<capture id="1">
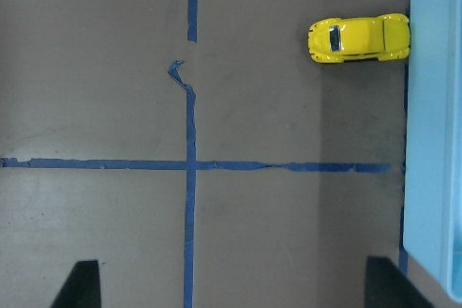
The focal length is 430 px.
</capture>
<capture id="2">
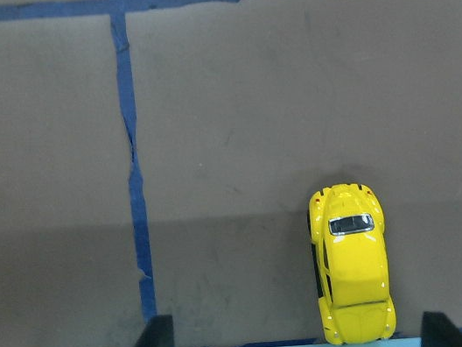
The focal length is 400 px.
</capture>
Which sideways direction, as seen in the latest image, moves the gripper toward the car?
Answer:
right
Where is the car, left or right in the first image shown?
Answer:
right
